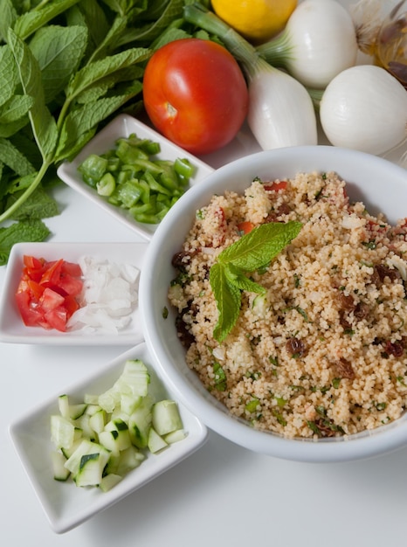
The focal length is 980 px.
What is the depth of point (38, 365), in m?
0.67
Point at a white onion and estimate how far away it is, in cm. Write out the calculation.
Pixel: (279, 109)
Edges: (258, 59), (298, 145)
Size in pixels = √((298 - 258)² + (145 - 59)²) = 95 px
Physical size ≈ 6.9 cm
Depth = focal length · physical size / size in pixels = 980 · 6.9 / 95 = 71.2 cm
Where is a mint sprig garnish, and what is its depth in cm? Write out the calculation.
Pixel: (244, 265)
Edges: (213, 335), (277, 222)
Size in pixels = √((277 - 213)² + (335 - 222)²) = 130 px
Physical size ≈ 7.7 cm
Depth = focal length · physical size / size in pixels = 980 · 7.7 / 130 = 58.0 cm
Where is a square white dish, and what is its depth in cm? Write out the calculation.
Pixel: (93, 499)
Edges: (31, 485), (182, 405)
Size in pixels = √((182 - 31)² + (485 - 405)²) = 171 px
Physical size ≈ 10.4 cm
Depth = focal length · physical size / size in pixels = 980 · 10.4 / 171 = 59.6 cm
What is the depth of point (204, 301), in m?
0.60
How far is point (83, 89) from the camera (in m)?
0.72
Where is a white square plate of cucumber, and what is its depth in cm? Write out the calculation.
Pixel: (90, 436)
Edges: (32, 485), (172, 396)
Size in pixels = √((172 - 32)² + (485 - 396)²) = 166 px
Physical size ≈ 10.2 cm
Depth = focal length · physical size / size in pixels = 980 · 10.2 / 166 = 60.2 cm
